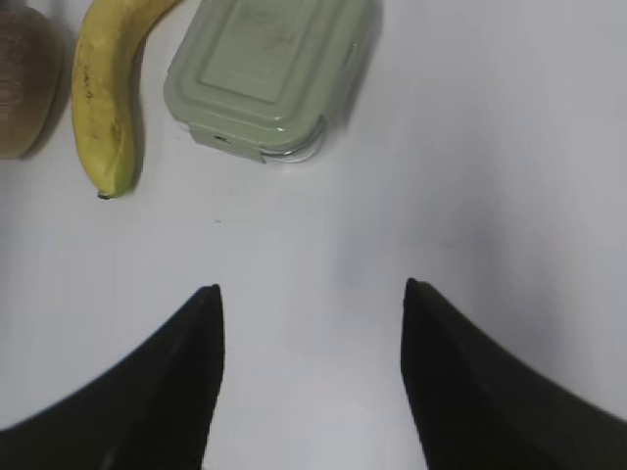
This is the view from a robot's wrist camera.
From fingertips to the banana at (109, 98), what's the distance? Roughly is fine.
27cm
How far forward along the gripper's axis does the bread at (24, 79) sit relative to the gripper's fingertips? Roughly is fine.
24cm
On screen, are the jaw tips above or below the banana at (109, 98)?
Below
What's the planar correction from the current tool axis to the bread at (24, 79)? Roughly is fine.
Left by 19cm, then up by 2cm
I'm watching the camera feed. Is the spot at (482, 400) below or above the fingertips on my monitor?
Below
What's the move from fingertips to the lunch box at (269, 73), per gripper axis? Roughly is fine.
Left by 2cm, then up by 3cm, then forward by 19cm
